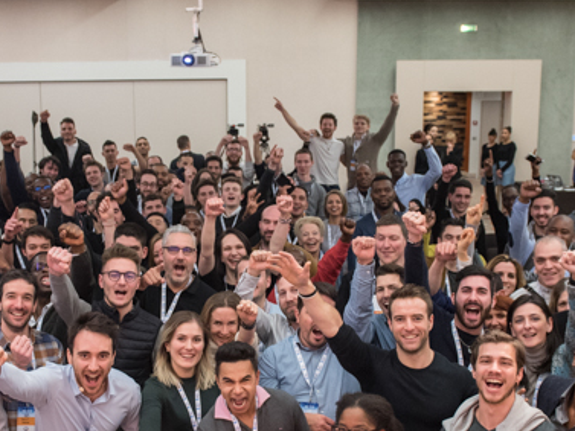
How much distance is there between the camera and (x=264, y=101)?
14153 mm

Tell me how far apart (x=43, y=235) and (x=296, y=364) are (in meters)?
2.01

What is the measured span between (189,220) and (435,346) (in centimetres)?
239

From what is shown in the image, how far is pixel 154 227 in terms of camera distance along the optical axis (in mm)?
6567

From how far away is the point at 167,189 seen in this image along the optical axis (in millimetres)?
7799

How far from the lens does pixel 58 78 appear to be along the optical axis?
45.2 feet

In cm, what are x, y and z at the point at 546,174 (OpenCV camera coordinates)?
(441, -67, 1433)

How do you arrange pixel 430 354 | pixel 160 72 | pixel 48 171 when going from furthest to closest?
pixel 160 72
pixel 48 171
pixel 430 354

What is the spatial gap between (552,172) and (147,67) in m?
7.15

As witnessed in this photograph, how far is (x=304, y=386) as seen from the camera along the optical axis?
345 centimetres

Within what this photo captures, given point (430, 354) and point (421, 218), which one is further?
point (421, 218)

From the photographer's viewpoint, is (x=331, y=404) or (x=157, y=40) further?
(x=157, y=40)

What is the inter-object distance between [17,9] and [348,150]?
6848 millimetres

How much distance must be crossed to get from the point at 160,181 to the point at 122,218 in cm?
193

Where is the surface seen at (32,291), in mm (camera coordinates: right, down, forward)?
(-1133, 339, 3542)

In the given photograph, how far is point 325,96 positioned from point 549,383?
11.4 meters

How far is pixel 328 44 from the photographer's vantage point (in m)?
14.0

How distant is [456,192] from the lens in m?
7.70

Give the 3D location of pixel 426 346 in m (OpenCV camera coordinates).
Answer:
(0.54, 0.52, 3.19)

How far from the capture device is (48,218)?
6.37 metres

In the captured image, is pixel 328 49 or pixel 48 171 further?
pixel 328 49

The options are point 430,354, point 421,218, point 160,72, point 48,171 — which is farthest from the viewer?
point 160,72

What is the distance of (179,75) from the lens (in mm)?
13864
